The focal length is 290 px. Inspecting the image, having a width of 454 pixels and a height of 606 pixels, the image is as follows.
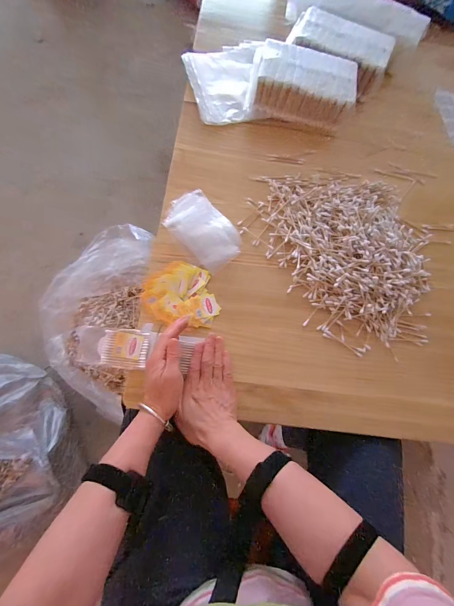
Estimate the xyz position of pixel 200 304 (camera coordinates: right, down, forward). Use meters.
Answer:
(-0.045, 0.002, 0.482)

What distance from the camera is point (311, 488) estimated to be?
1.058ft

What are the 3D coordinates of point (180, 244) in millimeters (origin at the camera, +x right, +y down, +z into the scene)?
(-81, -101, 497)

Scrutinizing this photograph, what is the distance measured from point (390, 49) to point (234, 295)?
1.932 feet

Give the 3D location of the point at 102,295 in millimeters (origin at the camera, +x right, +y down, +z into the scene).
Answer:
(-370, -23, 857)

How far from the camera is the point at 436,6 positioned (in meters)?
0.674

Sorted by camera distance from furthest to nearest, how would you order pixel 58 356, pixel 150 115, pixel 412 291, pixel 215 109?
1. pixel 150 115
2. pixel 58 356
3. pixel 215 109
4. pixel 412 291

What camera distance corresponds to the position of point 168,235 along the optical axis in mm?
498

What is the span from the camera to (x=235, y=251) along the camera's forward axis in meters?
0.503

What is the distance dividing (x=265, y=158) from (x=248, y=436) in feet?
1.651

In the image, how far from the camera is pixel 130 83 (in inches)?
44.71

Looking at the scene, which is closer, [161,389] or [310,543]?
[310,543]

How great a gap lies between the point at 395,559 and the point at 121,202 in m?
1.297

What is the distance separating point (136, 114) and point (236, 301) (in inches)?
42.65

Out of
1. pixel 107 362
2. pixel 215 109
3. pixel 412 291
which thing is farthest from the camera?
pixel 215 109

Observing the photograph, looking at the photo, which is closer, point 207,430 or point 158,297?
point 207,430

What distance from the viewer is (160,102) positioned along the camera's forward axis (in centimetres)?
118.0

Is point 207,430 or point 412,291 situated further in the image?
point 412,291

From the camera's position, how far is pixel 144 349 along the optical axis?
452mm

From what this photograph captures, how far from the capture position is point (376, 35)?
23.20 inches

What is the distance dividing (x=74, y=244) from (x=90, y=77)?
0.629 metres

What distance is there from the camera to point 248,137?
573 millimetres

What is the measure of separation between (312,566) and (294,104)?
0.702m
